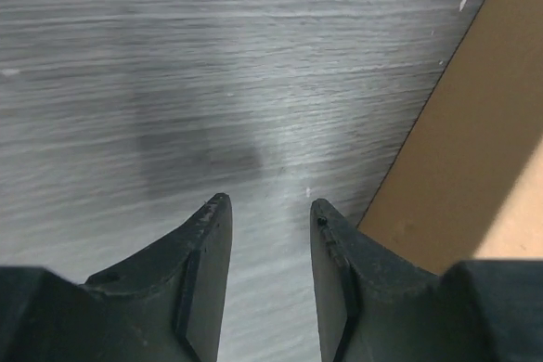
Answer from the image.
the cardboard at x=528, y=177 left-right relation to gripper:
Right.
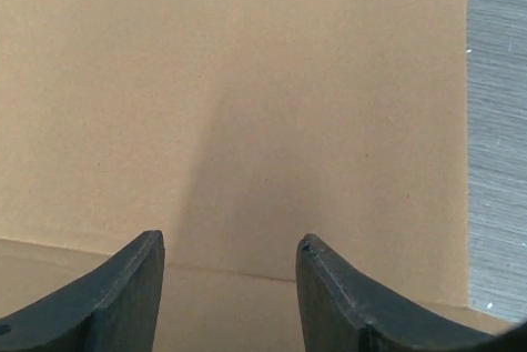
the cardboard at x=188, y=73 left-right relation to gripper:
Left.
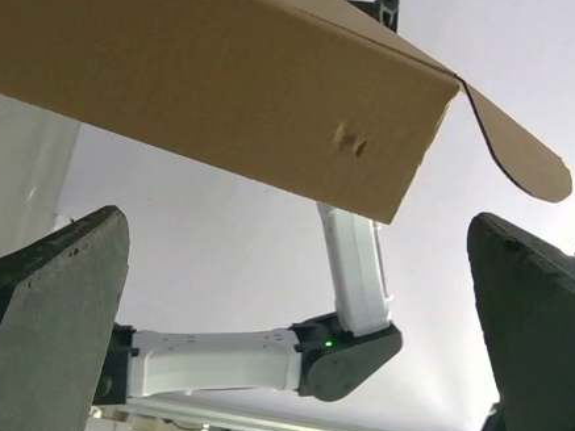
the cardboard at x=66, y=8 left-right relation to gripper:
Left.
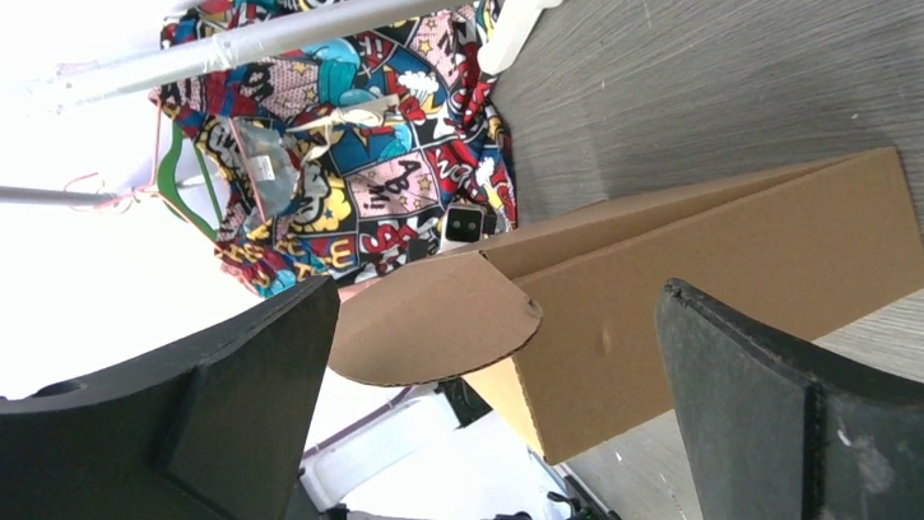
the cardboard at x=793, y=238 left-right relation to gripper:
Right.
